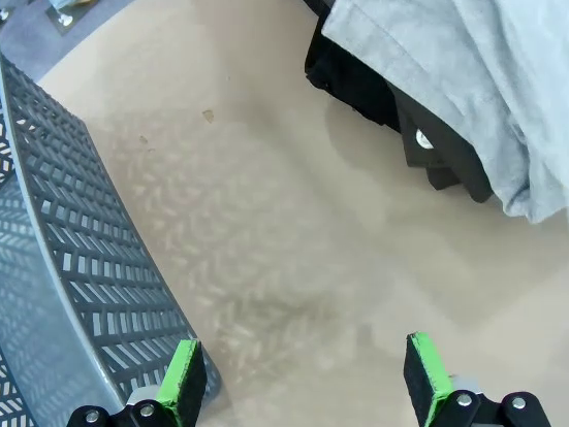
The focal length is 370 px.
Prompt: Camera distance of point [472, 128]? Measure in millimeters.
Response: Maybe 165 mm.

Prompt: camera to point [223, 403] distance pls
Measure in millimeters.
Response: Roughly 241 mm.

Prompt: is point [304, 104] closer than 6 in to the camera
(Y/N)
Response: N

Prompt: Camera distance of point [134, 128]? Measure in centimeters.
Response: I'd estimate 29.8 cm.

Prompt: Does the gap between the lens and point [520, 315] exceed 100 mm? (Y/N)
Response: Y

